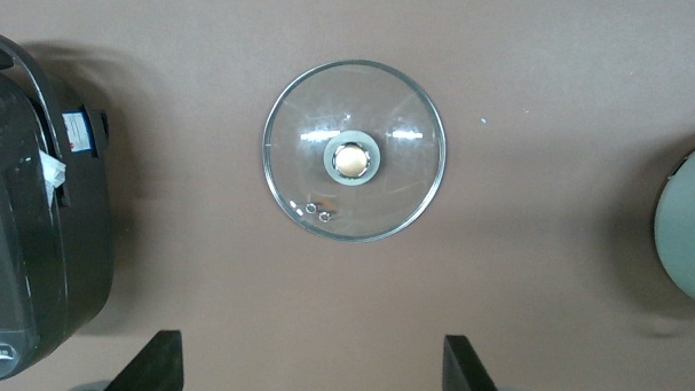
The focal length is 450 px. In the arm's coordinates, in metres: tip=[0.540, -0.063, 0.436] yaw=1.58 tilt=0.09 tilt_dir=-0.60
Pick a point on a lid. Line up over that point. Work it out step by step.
Lid: at (354, 134)
Where the gripper would land: (351, 183)
Gap right in the picture ≈ 0.007 m
Gap up in the picture ≈ 0.066 m
Picture right, in the arm's axes = (cos(yaw), sin(yaw)) = (cos(1.58), sin(1.58)) = (-0.009, 1.000)
Picture up, in the arm's axes = (-sin(yaw), cos(yaw)) = (-1.000, -0.009)
Move = gap right · picture right + gap up · picture up = 0.007 · (-0.009, 1.000) + 0.066 · (-1.000, -0.009) = (-0.066, 0.006) m
New position = tip + move = (0.540, -0.063) + (-0.066, 0.006) = (0.474, -0.057) m
Distance to move = √((-0.066)² + 0.006²) = 0.066 m
Lined up to begin with (within 0.02 m)? 0.066 ≥ 0.02, so no
